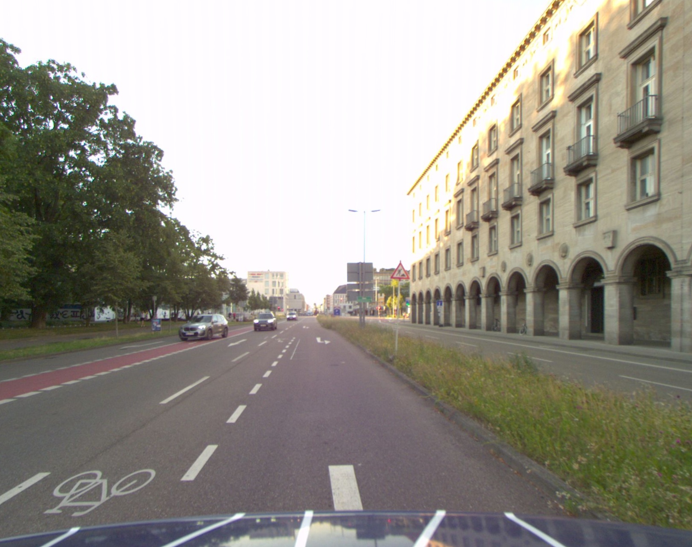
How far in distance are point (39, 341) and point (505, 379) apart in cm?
2528

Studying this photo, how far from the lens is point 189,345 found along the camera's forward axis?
66.4ft

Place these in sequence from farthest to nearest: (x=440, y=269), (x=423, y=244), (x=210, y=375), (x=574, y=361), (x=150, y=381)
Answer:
(x=423, y=244) → (x=440, y=269) → (x=574, y=361) → (x=210, y=375) → (x=150, y=381)

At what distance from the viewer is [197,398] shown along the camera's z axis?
290 inches

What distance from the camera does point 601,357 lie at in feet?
54.1

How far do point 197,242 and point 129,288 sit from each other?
38893 mm

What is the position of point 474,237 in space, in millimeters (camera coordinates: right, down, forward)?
(11500, -3094, 37956)

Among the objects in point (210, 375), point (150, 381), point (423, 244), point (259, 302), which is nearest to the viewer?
point (150, 381)

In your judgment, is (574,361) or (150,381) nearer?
(150,381)

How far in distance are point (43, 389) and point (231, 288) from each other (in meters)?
44.1

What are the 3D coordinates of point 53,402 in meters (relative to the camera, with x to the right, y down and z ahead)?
(-5.85, 2.56, 6.99)

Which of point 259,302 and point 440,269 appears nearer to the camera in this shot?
point 440,269

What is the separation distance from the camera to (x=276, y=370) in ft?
36.1

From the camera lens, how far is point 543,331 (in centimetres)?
2709

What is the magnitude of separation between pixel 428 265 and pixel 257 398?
4673 centimetres

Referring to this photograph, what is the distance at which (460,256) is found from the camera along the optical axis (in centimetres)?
4141

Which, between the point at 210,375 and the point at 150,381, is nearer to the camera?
the point at 150,381

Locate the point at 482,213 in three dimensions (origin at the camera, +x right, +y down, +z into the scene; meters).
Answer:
(11.56, -4.95, 36.13)

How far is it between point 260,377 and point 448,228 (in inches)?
1523

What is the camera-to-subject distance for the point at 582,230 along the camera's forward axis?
2309 centimetres

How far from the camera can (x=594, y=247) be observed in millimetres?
22098

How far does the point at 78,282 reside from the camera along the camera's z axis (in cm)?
2405

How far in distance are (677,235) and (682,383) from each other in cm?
938
